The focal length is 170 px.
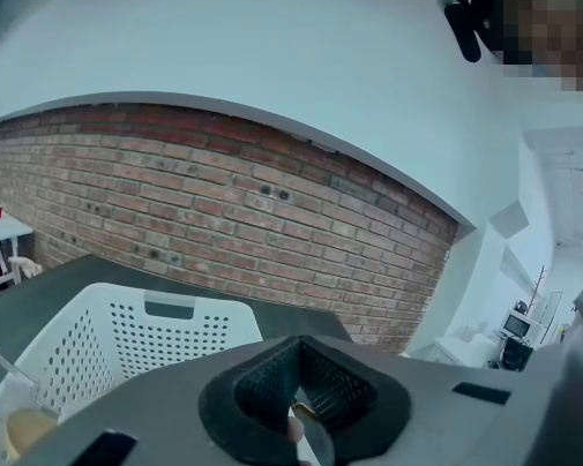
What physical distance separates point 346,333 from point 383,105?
2.991 ft

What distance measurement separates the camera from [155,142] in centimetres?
56.2

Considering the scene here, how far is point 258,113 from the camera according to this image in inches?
20.37

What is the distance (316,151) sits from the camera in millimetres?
668

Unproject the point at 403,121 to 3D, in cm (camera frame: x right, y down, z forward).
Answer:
(43.5, -45.4, 56.5)

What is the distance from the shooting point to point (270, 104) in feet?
1.614

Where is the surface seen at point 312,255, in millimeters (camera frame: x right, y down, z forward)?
(87, 94, 721)

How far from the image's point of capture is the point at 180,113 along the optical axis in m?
0.562

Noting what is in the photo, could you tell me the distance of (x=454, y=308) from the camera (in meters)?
0.728

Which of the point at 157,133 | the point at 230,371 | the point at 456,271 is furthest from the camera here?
the point at 456,271

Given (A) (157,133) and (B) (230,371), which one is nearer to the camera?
(B) (230,371)

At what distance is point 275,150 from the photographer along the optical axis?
643mm

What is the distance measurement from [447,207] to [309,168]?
0.695 meters

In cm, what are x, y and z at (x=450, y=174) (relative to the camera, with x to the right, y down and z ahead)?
(74.7, -29.7, 63.7)

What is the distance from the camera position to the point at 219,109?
523 mm

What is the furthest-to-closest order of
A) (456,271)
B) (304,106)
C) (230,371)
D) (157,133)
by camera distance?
(456,271), (157,133), (304,106), (230,371)

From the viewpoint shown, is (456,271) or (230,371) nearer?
(230,371)

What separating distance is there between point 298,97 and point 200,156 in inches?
15.92

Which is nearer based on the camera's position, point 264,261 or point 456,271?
point 264,261

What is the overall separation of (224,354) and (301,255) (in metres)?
0.648

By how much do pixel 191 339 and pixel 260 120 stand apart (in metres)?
0.656

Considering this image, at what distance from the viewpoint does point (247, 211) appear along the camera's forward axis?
25.90 inches

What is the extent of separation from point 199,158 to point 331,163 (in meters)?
0.515
